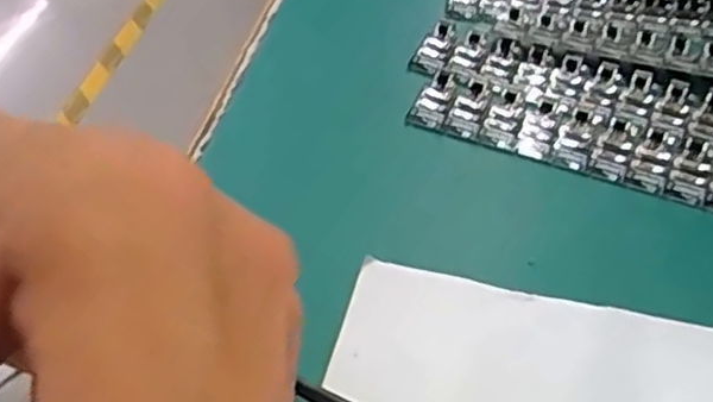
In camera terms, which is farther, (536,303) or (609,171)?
(609,171)

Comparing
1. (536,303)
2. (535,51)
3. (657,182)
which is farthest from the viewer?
(535,51)

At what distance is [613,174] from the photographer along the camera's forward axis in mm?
236

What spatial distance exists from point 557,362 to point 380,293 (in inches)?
1.87

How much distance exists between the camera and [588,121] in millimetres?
246

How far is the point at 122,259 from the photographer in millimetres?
102

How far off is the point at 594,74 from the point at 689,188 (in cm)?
5.3

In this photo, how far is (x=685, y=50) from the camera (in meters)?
0.27

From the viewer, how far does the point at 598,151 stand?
24.0cm

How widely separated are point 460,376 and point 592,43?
124mm

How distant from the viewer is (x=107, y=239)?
0.10 m

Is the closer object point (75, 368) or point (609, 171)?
point (75, 368)

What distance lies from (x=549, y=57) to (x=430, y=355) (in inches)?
4.32

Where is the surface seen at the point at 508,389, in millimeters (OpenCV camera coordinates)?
(40, 49, 214)

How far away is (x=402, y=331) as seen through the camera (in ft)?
0.71

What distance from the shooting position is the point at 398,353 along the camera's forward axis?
0.22 meters

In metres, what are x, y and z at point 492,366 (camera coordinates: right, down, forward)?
(0.035, 0.043, 0.213)

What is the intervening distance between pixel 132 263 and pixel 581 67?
197 mm

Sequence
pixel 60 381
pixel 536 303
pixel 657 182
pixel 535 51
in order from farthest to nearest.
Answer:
pixel 535 51
pixel 657 182
pixel 536 303
pixel 60 381

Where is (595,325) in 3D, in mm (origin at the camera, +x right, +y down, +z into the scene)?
(57, 30, 195)

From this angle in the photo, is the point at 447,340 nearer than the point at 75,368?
No

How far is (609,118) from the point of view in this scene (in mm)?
247

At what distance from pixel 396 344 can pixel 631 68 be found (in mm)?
119
